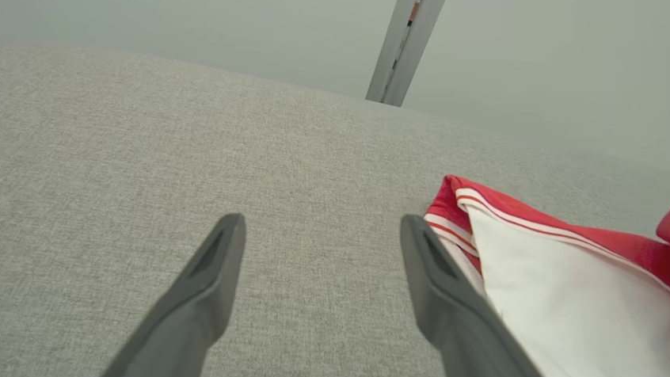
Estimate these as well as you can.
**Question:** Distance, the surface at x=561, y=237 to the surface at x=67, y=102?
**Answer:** 36.8 centimeters

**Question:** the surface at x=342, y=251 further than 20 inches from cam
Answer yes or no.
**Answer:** No

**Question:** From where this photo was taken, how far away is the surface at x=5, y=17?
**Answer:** 59.3 centimeters

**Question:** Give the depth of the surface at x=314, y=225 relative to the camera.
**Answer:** 24.3 centimeters

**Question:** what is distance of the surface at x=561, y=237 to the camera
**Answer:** 25.4 centimeters

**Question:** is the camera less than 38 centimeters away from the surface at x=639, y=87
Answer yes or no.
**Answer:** No

